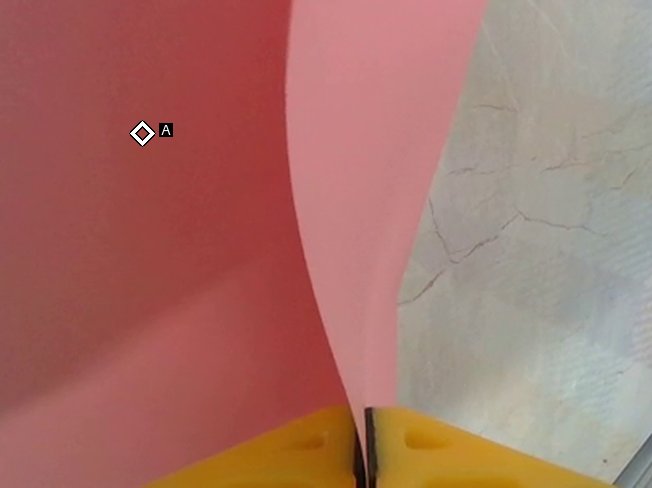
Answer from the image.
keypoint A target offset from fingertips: Left: 3.2 centimeters / up: 4.0 centimeters / forward: 2.0 centimeters.
